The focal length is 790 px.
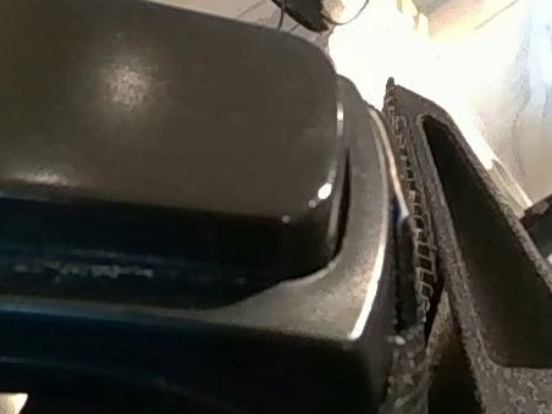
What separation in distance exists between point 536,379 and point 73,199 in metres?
0.05

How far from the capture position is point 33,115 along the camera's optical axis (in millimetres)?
60

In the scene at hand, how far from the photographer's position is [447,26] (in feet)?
4.71

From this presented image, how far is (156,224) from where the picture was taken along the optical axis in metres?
0.06

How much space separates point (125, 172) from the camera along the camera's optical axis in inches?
2.28

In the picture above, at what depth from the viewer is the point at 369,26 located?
1.26m

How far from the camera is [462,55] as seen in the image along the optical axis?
1315 mm

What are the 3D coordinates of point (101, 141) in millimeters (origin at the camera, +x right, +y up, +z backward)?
(-13, 5, -60)

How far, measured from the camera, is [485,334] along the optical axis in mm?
83

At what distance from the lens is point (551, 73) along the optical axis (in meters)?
1.29

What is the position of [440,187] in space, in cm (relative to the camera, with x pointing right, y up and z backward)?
(2.0, 0.3, -9.6)

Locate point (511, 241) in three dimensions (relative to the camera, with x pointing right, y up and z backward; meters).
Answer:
(0.027, -0.004, -0.092)

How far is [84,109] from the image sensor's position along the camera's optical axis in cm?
6.2
